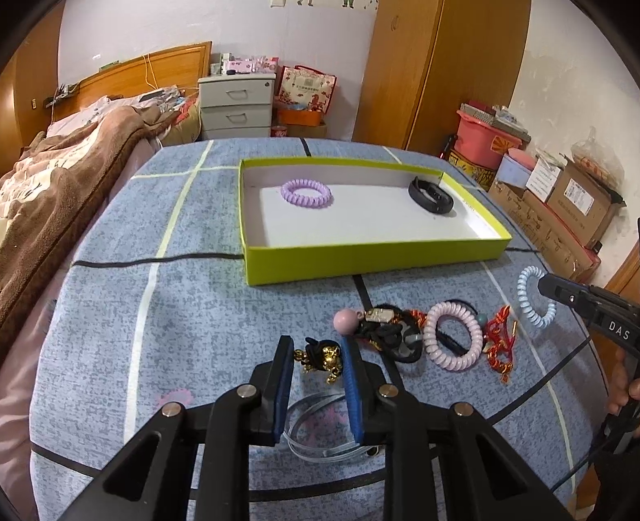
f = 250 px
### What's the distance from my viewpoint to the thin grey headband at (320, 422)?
I'd estimate 4.4 in.

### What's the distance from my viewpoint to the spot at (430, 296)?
I'd estimate 7.3 in.

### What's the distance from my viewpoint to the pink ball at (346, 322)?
I'd estimate 5.5 in.

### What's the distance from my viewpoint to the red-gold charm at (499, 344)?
I'd estimate 6.0 in.

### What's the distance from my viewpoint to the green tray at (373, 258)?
I'd estimate 7.0 in.

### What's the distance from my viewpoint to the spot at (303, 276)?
I'd estimate 6.8 in.

